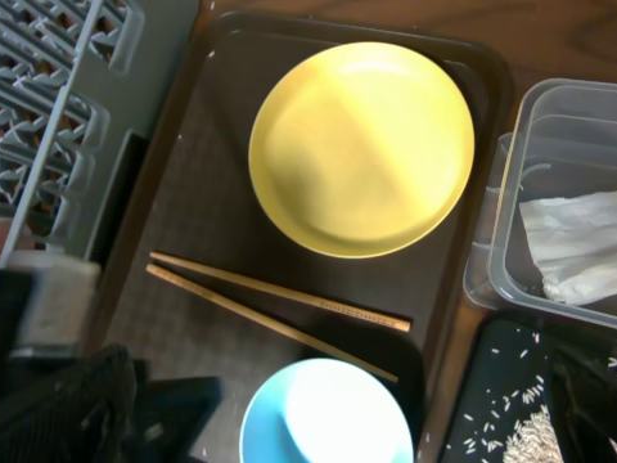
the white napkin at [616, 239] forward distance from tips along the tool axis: 190 mm.
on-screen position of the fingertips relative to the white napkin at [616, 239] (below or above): Below.
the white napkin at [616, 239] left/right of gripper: Right.
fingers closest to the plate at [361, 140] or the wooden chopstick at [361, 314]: The wooden chopstick.
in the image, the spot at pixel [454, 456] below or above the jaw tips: Below.
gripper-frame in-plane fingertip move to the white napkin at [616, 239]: 196 mm right / 55 mm down.
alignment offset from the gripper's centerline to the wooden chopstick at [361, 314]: 21 mm right / 130 mm down.
